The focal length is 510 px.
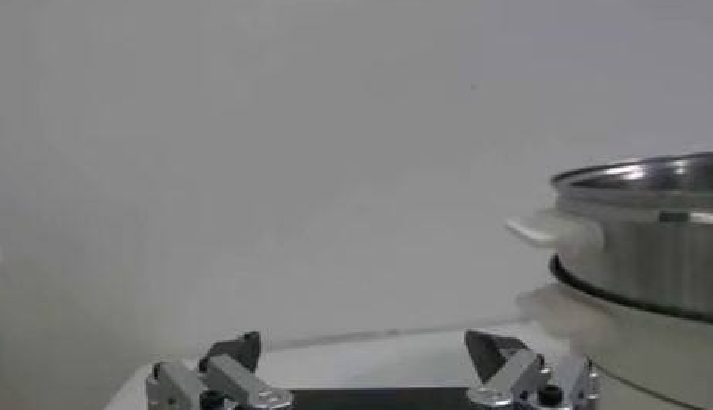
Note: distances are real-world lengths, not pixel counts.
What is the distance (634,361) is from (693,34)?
1.805 feet

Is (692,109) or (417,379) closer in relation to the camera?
(417,379)

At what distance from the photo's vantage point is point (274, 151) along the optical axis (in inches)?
26.18

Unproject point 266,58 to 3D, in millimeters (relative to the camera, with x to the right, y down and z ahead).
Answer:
(-115, -185, 649)

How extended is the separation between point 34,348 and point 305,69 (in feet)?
1.747

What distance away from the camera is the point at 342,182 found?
2.217 ft

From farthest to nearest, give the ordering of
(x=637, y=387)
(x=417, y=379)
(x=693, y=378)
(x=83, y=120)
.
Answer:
(x=83, y=120) → (x=417, y=379) → (x=637, y=387) → (x=693, y=378)

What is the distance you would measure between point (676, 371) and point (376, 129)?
45.2cm

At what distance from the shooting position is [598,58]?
2.211 feet

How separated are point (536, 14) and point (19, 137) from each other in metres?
0.682

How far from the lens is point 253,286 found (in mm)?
687

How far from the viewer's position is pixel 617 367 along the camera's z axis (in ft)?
1.067

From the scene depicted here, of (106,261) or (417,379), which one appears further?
(106,261)

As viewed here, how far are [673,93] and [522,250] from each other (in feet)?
0.929

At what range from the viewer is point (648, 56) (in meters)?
0.677

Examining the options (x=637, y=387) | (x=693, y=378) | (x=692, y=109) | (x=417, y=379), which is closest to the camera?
(x=693, y=378)

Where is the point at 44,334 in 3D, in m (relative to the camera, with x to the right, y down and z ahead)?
(-0.432, 0.179, 0.680)

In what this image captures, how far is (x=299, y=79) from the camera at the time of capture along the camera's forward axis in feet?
2.149

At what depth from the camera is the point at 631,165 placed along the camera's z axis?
47.8cm

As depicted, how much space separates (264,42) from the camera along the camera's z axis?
0.646m

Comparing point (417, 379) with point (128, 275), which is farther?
point (128, 275)

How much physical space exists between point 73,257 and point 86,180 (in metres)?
0.105

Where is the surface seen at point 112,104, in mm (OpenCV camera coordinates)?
(-313, -128, 644)
